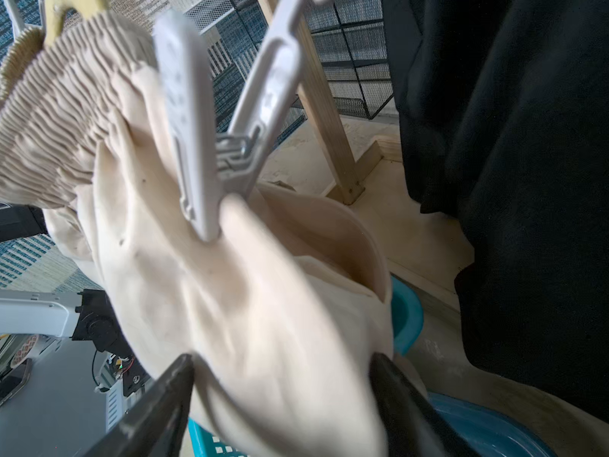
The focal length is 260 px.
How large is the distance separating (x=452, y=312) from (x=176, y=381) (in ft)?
0.995

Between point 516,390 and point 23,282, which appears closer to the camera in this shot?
point 516,390

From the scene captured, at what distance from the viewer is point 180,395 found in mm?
79

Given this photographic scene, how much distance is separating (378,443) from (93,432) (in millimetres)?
638

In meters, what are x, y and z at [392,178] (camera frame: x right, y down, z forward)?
(0.169, -0.092, 0.518)

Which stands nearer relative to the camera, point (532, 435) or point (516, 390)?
point (532, 435)

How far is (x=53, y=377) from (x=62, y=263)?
0.272 metres

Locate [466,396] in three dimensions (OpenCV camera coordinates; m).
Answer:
(0.169, 0.164, 0.288)

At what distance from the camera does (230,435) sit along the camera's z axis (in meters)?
0.085

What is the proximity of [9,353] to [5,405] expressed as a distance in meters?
0.211

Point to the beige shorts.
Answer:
(237, 285)

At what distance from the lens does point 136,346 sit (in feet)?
0.344

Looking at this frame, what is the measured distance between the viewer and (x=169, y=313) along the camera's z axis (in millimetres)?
95

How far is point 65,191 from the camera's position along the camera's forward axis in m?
0.138

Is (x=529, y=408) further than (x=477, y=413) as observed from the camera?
Yes

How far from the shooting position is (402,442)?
7.7 centimetres

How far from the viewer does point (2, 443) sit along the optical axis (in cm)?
52.8

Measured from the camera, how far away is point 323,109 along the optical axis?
0.403 metres
